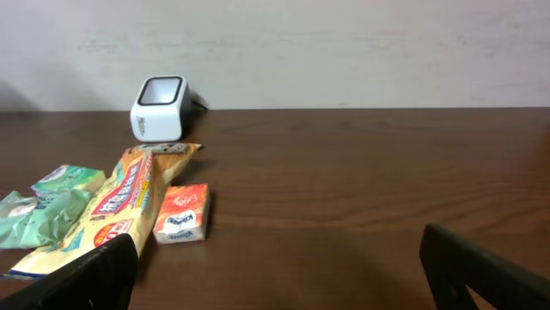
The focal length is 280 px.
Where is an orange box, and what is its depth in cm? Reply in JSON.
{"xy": [180, 226], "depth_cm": 29.2}
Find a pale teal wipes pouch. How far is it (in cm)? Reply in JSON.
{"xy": [37, 220], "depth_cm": 28.8}
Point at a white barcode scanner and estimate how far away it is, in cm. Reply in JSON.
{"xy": [161, 108], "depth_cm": 48.1}
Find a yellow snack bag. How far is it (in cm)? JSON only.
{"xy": [121, 211], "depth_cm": 29.6}
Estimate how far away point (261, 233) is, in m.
0.312
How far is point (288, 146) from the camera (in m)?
0.472
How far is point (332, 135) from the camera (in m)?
0.501
